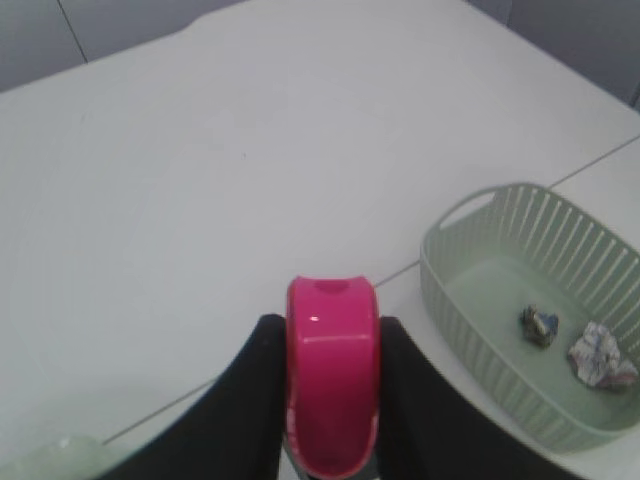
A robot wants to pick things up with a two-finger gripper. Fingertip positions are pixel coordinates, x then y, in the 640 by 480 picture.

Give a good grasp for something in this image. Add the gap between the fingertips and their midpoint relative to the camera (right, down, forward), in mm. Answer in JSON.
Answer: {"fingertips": [[524, 360], [547, 302]], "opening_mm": 68, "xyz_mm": [200, 100, 462]}

